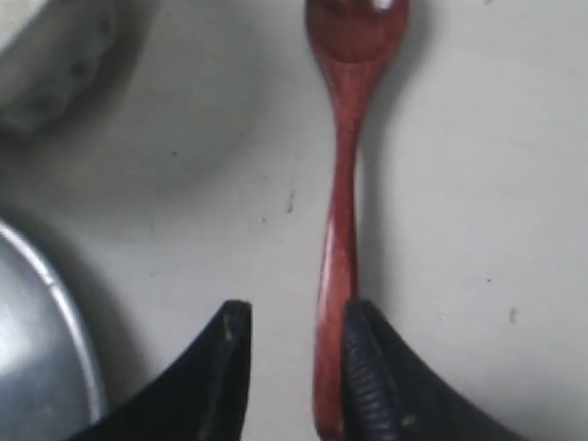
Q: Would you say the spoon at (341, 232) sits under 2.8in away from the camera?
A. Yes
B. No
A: B.
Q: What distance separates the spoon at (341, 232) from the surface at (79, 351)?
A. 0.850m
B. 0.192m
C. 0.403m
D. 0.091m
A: D.
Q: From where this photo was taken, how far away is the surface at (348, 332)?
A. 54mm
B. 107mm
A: B.
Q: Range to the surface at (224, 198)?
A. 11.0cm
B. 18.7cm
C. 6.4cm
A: B.
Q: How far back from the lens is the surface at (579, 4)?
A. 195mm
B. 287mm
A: A.
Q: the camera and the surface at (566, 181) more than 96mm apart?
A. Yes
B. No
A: A.
